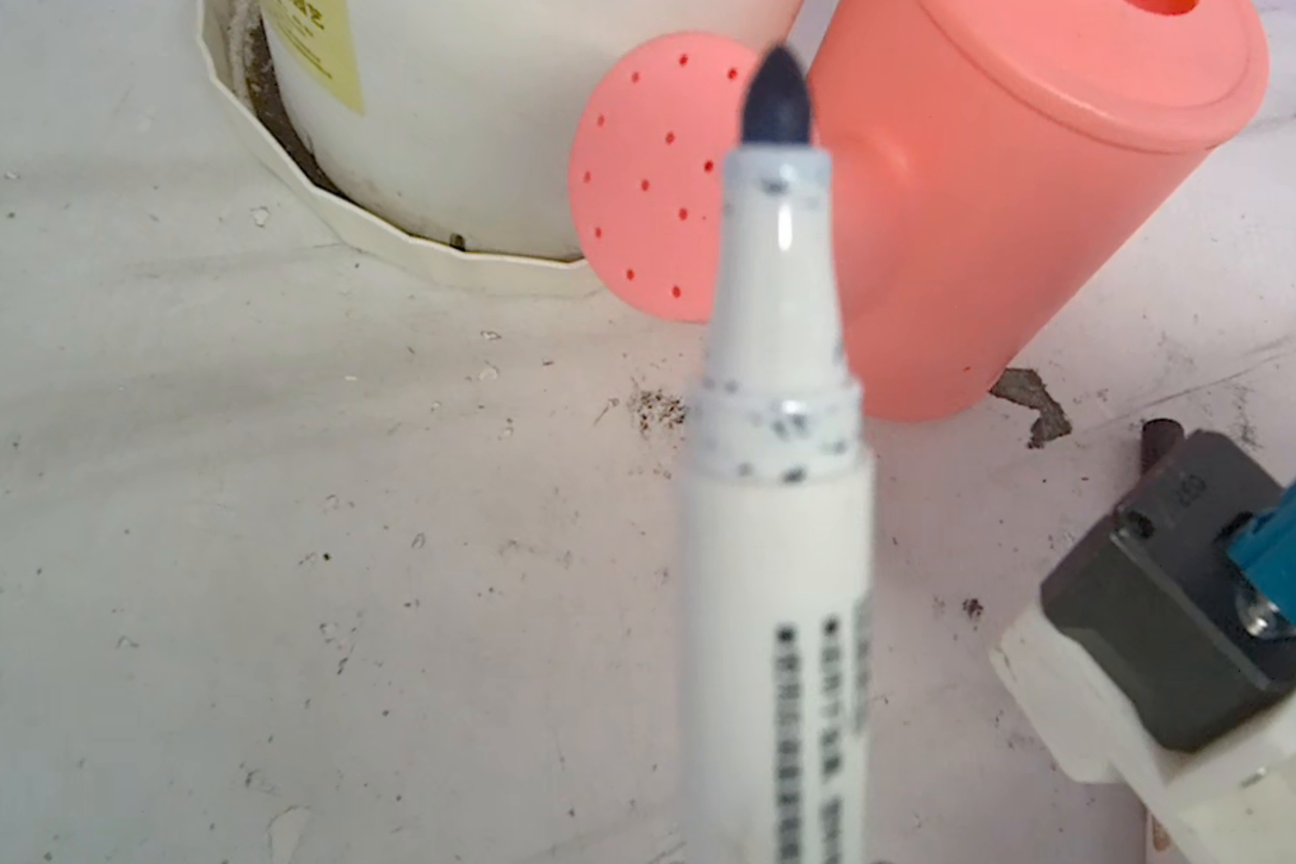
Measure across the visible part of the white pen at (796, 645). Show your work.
Actual size ≈ 1.2 cm
Opposite edges: (681, 645), (867, 645)
Size in the image = 867 − 681 = 186 px
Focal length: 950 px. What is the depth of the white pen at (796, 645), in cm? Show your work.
Distance = focal length × actual size / size in the image = 950 × 1.2 / 186 = 6.1 cm
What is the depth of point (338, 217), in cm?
24.0
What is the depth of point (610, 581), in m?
0.23
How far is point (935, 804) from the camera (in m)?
0.23
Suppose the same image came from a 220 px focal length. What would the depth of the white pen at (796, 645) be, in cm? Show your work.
Distance = focal length × actual size / size in the image = 220 × 1.2 / 186 = 1.4 cm
